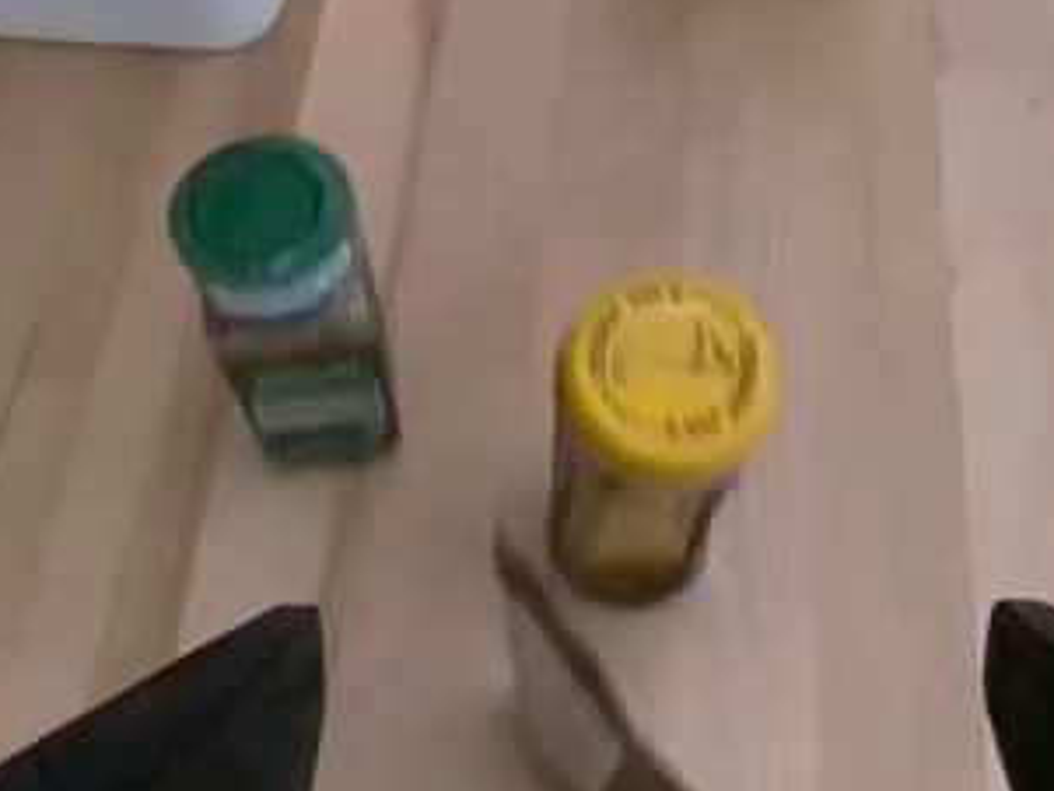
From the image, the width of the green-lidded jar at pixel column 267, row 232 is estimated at 1.6 inches.
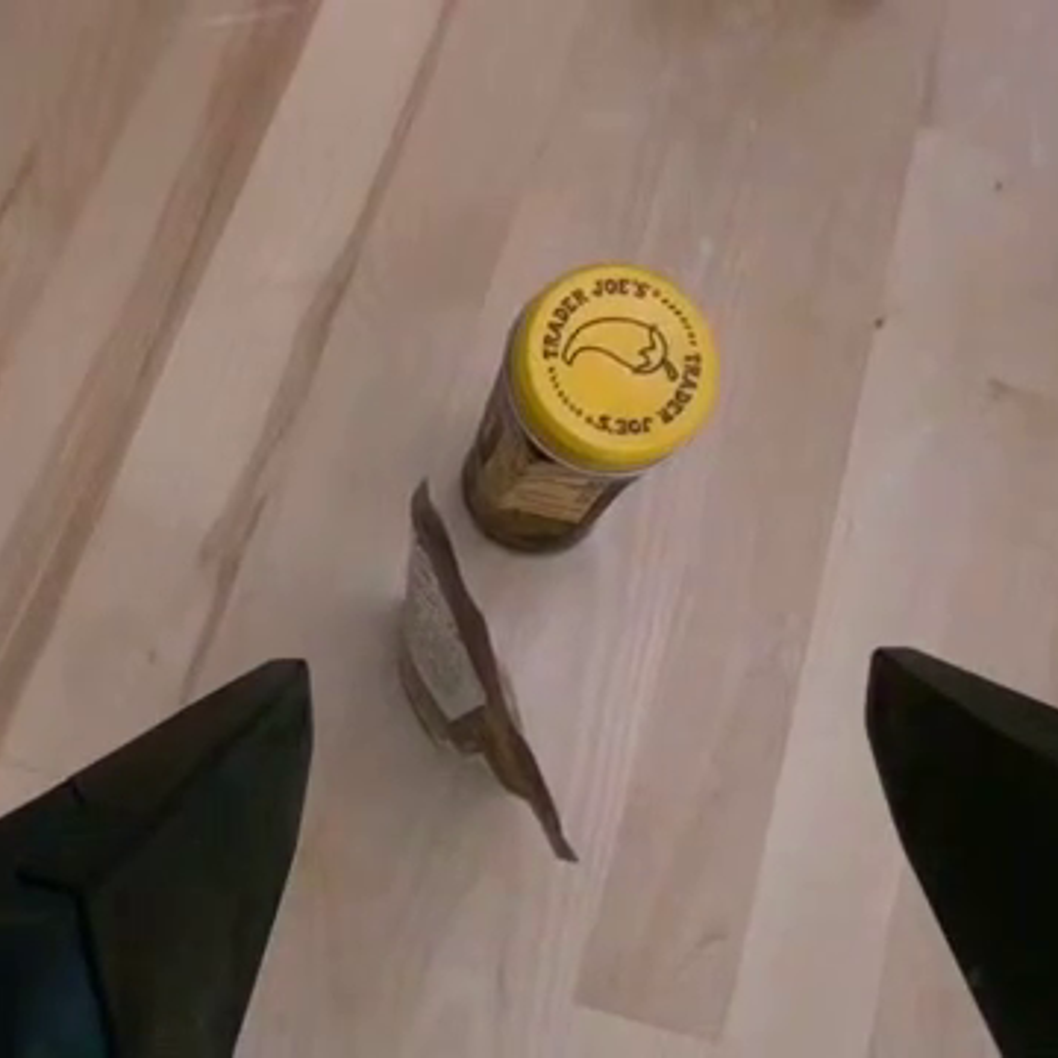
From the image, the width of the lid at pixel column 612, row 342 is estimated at 1.9 inches.
